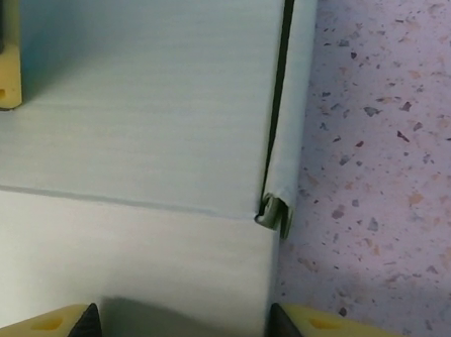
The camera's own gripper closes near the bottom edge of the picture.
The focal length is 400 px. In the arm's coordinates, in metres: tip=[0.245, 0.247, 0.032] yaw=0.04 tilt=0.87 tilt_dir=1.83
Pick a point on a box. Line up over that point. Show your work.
Box: pixel (133, 191)
Where the gripper would land: (183, 324)
Gap right in the image ≈ -0.007 m
Gap up in the image ≈ 0.028 m
Image right, in the arm's axes = (cos(yaw), sin(yaw)) = (cos(0.04), sin(0.04)) = (0.999, 0.040)
Image up, in the arm's axes = (-sin(yaw), cos(yaw)) = (-0.040, 0.999)
Move = gap right × image right + gap up × image up = -0.007 × (0.999, 0.040) + 0.028 × (-0.040, 0.999) = (-0.008, 0.028) m
Target = tip + move = (0.245, 0.247) + (-0.008, 0.028) = (0.237, 0.275) m
Length of the move = √((-0.008)² + 0.028²) = 0.029 m
Lined up already (within 0.02 m)? 0.029 ≥ 0.02, so no
